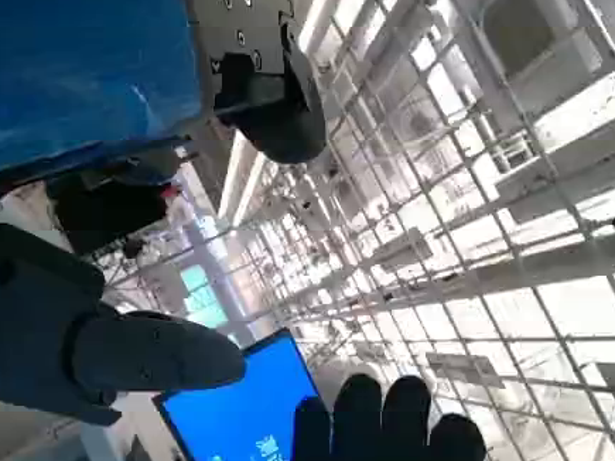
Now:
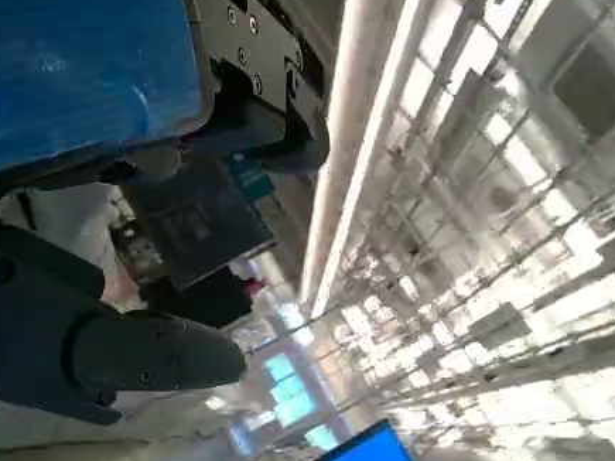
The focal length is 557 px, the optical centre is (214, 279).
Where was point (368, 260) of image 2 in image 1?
[287, 178]
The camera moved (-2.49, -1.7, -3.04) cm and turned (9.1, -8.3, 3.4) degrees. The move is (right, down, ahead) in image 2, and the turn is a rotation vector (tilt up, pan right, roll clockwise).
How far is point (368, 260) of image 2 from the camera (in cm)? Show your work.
In image 1: (287, 178)
Lens distortion: small
Without the rotation = (287, 178) rotated by (-9.1, 8.3, -3.4) degrees = (366, 259)
Disparity in x = 366 - 368 = -2 px, too small to triangulate
Depth: about 590.4 cm
